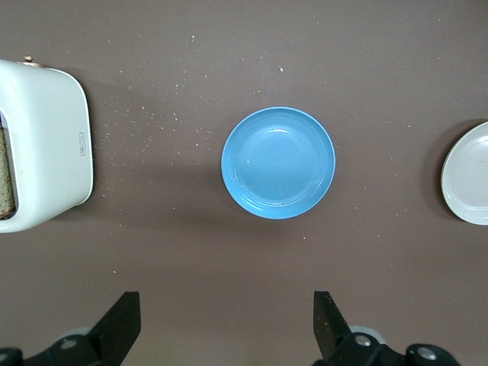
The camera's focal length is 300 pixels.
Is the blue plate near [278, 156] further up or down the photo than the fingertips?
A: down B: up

B

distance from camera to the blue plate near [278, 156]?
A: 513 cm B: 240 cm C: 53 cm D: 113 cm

C

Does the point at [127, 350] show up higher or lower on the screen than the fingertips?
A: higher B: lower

B

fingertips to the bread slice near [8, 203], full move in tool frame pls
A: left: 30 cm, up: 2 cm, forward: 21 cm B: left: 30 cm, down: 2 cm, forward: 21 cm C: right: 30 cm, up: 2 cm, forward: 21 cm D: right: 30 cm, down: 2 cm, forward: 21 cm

A

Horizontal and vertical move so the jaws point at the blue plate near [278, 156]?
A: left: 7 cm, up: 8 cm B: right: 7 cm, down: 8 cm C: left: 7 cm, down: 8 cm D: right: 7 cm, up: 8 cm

D

